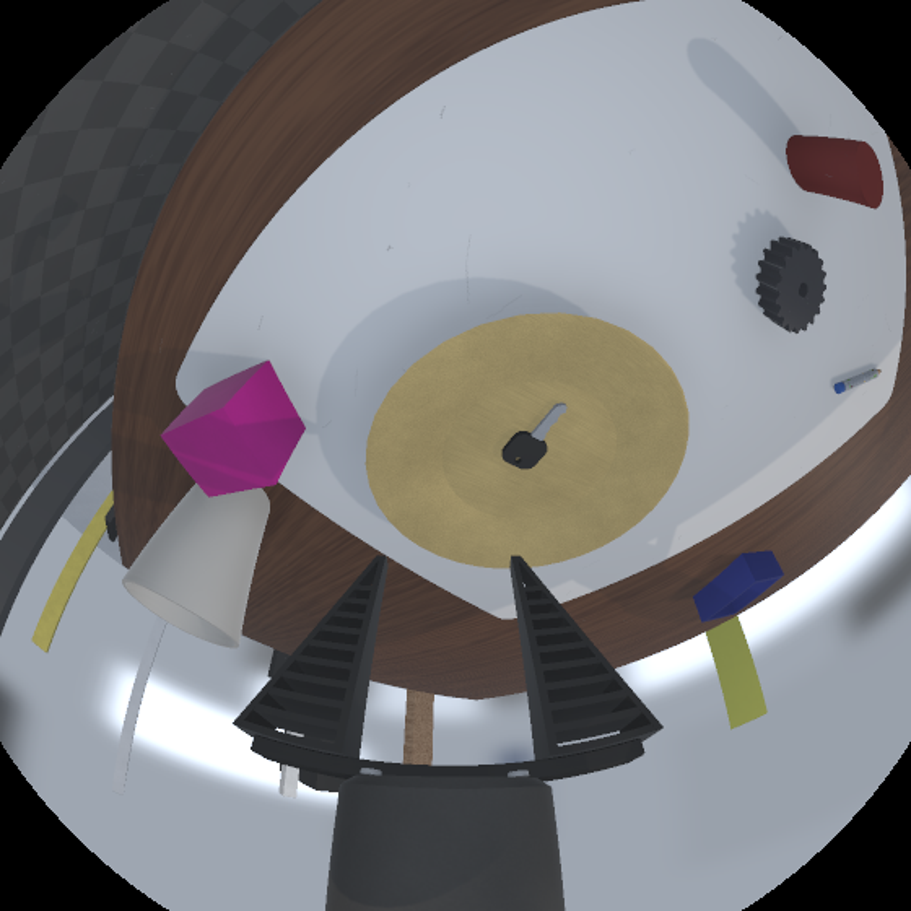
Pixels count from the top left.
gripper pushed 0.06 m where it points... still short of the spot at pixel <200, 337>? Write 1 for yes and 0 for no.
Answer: 0
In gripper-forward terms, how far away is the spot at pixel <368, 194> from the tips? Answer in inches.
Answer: About 1.3 in along the axis.
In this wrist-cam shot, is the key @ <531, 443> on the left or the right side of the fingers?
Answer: Right.
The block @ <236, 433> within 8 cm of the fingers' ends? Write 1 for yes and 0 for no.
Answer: 0
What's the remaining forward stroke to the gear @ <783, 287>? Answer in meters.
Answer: About 0.018 m.
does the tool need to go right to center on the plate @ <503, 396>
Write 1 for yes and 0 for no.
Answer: 1
